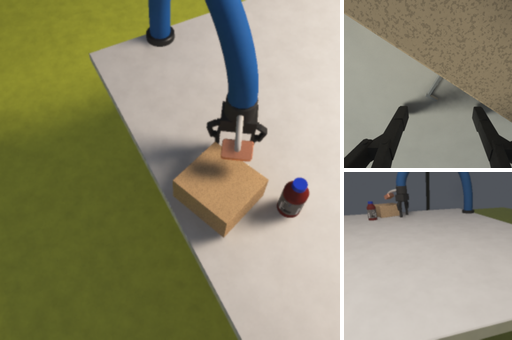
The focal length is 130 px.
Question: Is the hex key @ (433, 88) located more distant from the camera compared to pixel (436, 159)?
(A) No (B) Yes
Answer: (A) No

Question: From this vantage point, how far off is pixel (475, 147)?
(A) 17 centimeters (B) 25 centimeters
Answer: (A) 17 centimeters

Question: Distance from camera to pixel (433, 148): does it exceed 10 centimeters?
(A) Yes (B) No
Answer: (A) Yes

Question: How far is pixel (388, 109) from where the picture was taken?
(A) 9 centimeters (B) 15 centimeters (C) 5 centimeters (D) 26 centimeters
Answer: (B) 15 centimeters

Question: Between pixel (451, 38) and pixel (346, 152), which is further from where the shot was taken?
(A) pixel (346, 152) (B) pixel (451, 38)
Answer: (A) pixel (346, 152)

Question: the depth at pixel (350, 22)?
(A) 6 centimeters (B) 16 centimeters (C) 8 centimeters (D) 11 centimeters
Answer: (D) 11 centimeters

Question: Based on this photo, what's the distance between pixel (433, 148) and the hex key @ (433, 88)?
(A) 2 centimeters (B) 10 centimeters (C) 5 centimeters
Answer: (B) 10 centimeters

